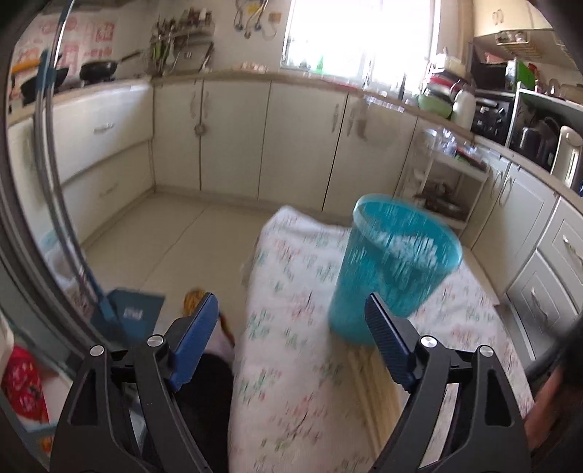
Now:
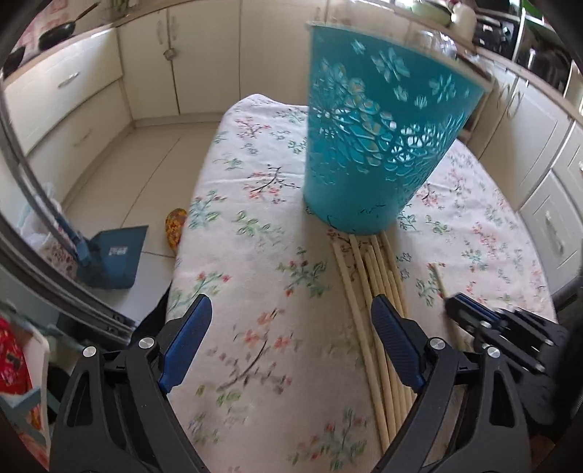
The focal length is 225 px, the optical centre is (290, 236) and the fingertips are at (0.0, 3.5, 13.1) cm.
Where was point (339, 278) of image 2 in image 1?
[351, 374]
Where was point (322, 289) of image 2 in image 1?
[341, 381]
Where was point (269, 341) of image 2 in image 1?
[309, 413]
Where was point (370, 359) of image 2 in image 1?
[370, 422]
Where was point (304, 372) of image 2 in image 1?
[329, 429]
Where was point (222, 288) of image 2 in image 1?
[277, 381]
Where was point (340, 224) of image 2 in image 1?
[354, 340]
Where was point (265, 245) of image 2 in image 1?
[304, 354]
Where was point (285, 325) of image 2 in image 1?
[319, 403]
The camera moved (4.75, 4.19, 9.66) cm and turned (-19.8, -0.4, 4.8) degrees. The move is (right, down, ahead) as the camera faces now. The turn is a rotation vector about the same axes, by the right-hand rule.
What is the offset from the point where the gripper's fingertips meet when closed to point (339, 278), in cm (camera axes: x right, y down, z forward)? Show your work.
Same point in image 1: (351, 374)
Lens distortion: too large to triangulate
Depth: about 17.0 cm
Right of the camera: about 3.9 cm
Down from the camera: about 3.3 cm
From the fingertips = (right, down, depth) - fingertips = (3.9, 3.3, 17.0) - (0.0, 3.5, 13.1) = (3.9, -0.2, 3.9) cm
Would the fingertips close on that exact spot? no
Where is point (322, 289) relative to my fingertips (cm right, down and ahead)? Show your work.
Same point in image 1: (341, 381)
Lens distortion: too large to triangulate
Depth: about 16.3 cm
Right of the camera: about 2.4 cm
Down from the camera: about 4.0 cm
From the fingertips = (right, down, depth) - fingertips = (2.4, 4.0, 16.3) - (0.0, 3.5, 13.1) = (2.4, 0.5, 3.2) cm
Would the fingertips close on that exact spot? no
